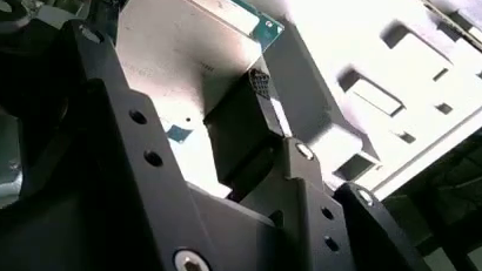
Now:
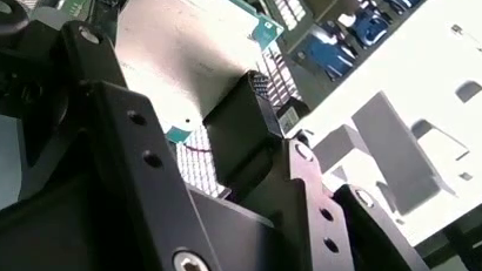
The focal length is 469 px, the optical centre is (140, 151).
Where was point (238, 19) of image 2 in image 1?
moved
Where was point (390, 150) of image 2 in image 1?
[294, 90]
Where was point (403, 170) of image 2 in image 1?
[302, 108]
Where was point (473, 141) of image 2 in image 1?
[406, 94]
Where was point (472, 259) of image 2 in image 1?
[454, 250]
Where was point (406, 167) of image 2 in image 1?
[305, 104]
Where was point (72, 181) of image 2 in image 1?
on the gripper
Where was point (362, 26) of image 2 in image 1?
out of view
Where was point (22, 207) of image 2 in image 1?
on the gripper
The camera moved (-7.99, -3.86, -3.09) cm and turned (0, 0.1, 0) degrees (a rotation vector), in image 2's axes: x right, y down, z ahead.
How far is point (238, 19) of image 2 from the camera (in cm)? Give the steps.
In image 1: it moved, so can't triangulate
Estimated depth ~ 14.7 cm
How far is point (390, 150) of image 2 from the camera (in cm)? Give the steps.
In image 1: (294, 90)
Lens distortion: small
With the camera's turn undone = (294, 90) rotated by (0, -0.1, 0) degrees = (293, 90)
Disparity in x = 293 - 390 = -97 px
Pixels from centre = 293 - 140 = 153 px
Depth = (focal length * move right - pixels from centre * move ahead) / disparity = (469 * (-7.99) - 153 * (-3.09)) / (-97) = (-3747.31 - (-472.77)) / (-97) = -3274.54 / (-97) = 33.8 cm
